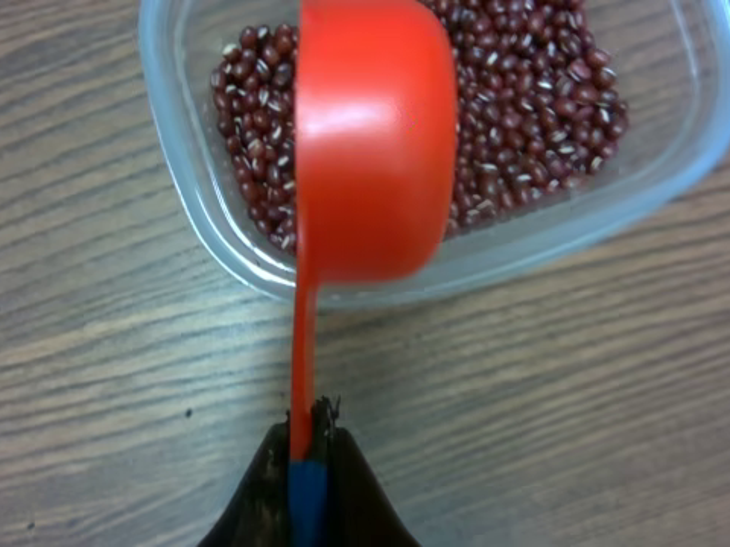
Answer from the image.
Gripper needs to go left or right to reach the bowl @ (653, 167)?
right
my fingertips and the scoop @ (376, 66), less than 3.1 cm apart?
No
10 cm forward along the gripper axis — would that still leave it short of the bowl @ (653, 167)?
No
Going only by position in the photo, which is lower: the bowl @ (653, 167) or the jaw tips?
The jaw tips
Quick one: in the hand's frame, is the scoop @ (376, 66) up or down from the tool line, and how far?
6.8 cm up
